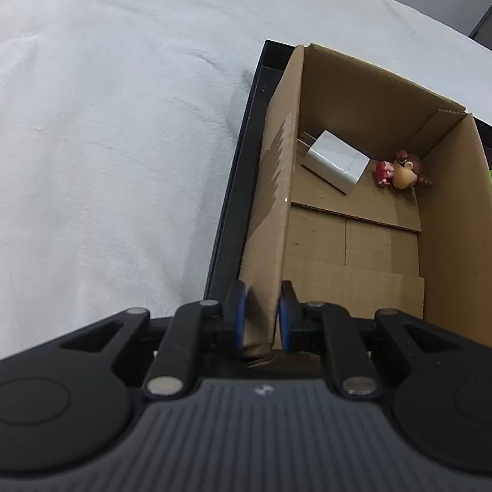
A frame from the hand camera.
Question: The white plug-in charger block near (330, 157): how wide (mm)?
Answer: My estimate is 46 mm.

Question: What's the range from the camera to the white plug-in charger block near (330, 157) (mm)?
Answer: The depth is 258 mm.

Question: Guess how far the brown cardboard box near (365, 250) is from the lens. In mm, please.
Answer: 255 mm or so.

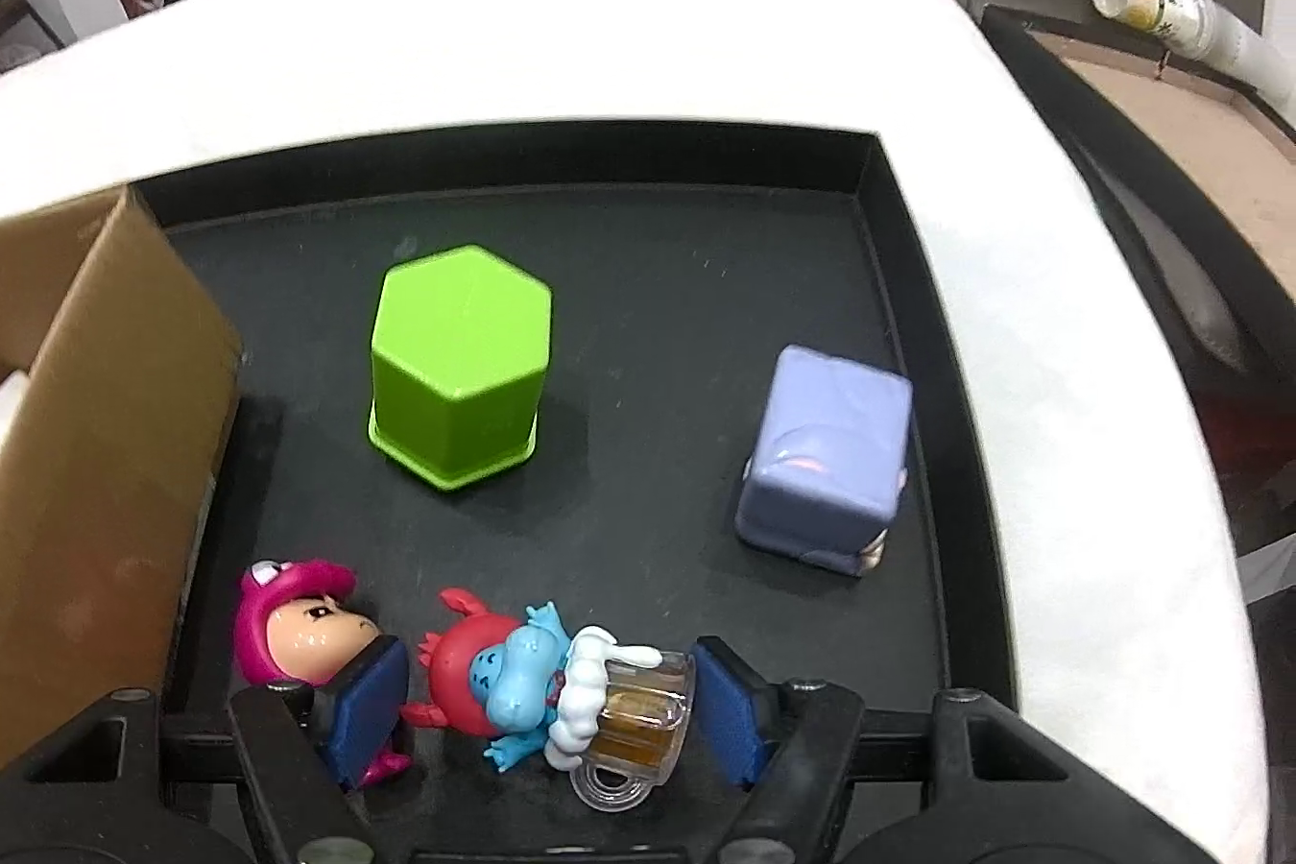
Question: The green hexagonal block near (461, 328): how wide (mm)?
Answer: My estimate is 45 mm.

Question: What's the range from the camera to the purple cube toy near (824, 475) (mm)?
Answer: The depth is 167 mm.

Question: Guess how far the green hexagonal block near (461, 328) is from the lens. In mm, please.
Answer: 185 mm or so.

